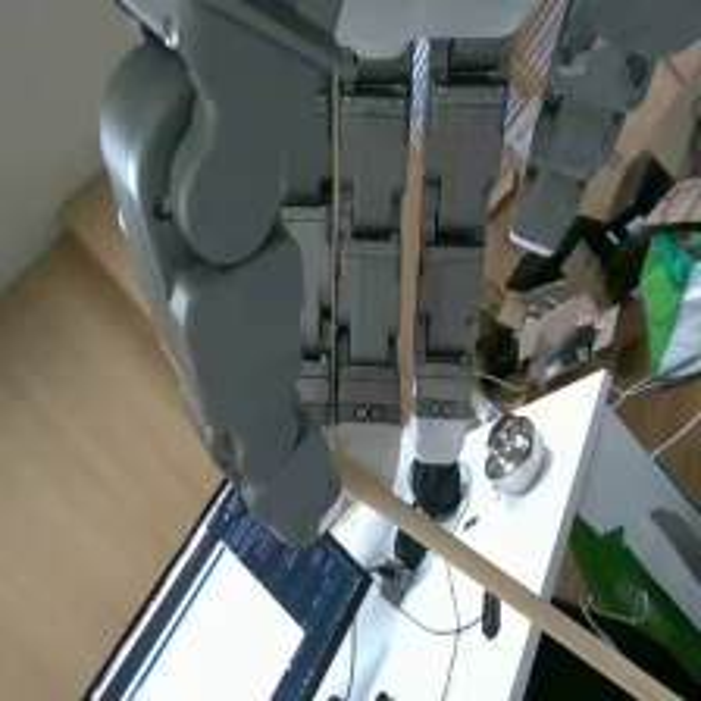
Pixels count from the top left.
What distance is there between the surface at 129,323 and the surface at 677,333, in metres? about 2.646 metres
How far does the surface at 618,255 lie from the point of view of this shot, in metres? about 2.099 metres
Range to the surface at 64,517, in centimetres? about 217.3 centimetres
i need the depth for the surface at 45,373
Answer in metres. about 2.291 metres
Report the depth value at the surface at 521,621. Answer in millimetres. about 574 millimetres
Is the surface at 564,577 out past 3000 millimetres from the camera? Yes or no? no
